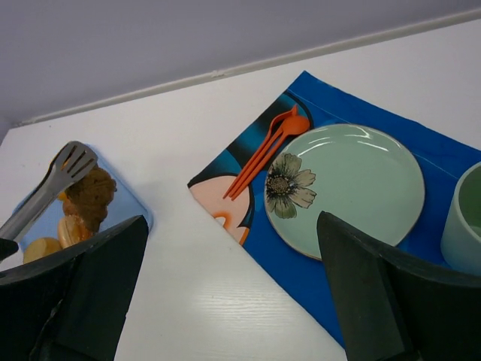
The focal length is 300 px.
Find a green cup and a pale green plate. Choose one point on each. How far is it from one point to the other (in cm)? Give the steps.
Green cup: pixel (461, 236), depth: about 24.4 cm
Pale green plate: pixel (349, 171), depth: about 40.1 cm
Offset in the image plane: about 7.1 cm
Depth offset = 40.1 - 24.4 = 15.7 cm
Straight-line distance = sqrt(offset in the image plane^2 + depth offset^2) = sqrt(7.1^2 + 15.7^2) = 17.2 cm
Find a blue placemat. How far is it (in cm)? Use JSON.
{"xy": [445, 158], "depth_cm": 37.2}
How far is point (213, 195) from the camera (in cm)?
46.5
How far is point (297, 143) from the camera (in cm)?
43.8
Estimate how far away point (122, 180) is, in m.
0.549
